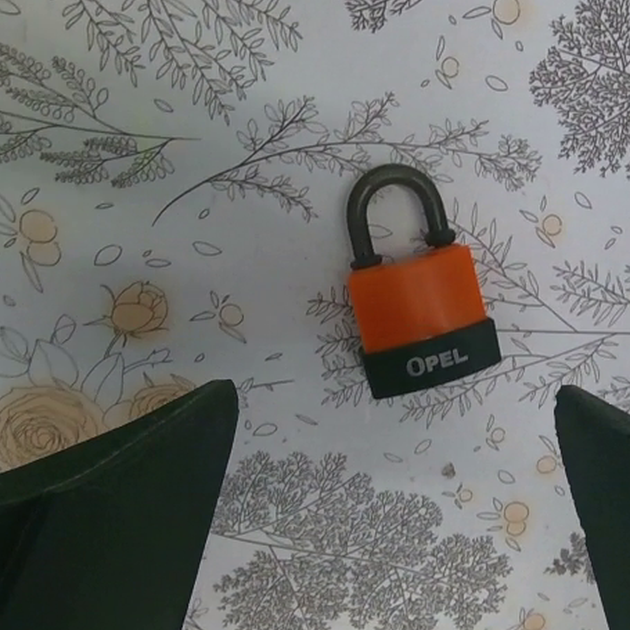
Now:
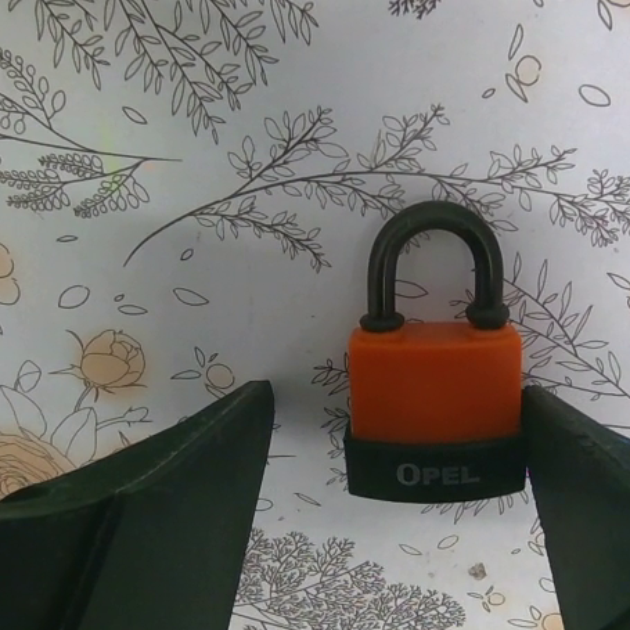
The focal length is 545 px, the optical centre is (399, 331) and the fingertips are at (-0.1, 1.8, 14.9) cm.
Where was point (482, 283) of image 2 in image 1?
[432, 219]
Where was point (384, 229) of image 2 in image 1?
[356, 185]
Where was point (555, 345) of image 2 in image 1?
[489, 269]
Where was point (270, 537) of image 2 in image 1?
[275, 460]
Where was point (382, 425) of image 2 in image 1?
[387, 334]
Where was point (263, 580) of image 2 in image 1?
[270, 503]
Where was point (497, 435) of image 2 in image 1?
[473, 320]
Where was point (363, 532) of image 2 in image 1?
[353, 445]
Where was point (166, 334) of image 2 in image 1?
[186, 282]
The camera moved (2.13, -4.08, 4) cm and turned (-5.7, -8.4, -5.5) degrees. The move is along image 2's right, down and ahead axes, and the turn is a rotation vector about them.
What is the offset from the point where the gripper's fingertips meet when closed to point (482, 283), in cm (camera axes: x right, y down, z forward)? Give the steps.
Match in image 1: (432, 219)
Lens distortion: small
Without the rotation = (432, 219) rotated by (5.7, 8.4, 5.5) degrees = (529, 166)
Shift in y = 166 − 283 = -117 px
Pixels from centre = 166 − 331 = -165 px
Depth = (focal length × move down − pixels from centre × move ahead) ÷ shift = (545 × (-4.08) − (-165) × 4) ÷ (-117) = (-2223.6 − (-660)) ÷ (-117) = -1563.6 ÷ (-117) = 13.4 cm
Right of the camera = (x − centre x) × depth ÷ focal length = (482 − 399) × 13.4 ÷ 545 = 2.0 cm
Down from the camera = (y − centre y) × depth ÷ focal length = (283 − 331) × 13.4 ÷ 545 = -1.2 cm
Offset = (right, down, depth) − fingertips = (2.0, -1.2, 13.4) − (-0.1, 1.8, 14.9) = (2.1, -3.0, -1.5) cm
Is that point where the fingertips would close? no
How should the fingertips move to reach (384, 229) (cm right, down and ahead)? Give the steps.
Match in image 1: (356, 185)
Lens distortion: small
Without the rotation = (356, 185) rotated by (5.7, 8.4, 5.5) degrees = (453, 125)
Shift in y = 125 − 229 = -104 px
Pixels from centre = 125 − 331 = -206 px
Depth = (focal length × move down − pixels from centre × move ahead) ÷ shift = (545 × (-4.08) − (-206) × 4) ÷ (-104) = (-2223.6 − (-824)) ÷ (-104) = -1399.6 ÷ (-104) = 13.5 cm
Right of the camera = (x − centre x) × depth ÷ focal length = (384 − 399) × 13.5 ÷ 545 = -0.4 cm
Down from the camera = (y − centre y) × depth ÷ focal length = (229 − 331) × 13.5 ÷ 545 = -2.5 cm
Offset = (right, down, depth) − fingertips = (-0.4, -2.5, 13.5) − (-0.1, 1.8, 14.9) = (-0.3, -4.3, -1.4) cm
Is that point where the fingertips would close? no
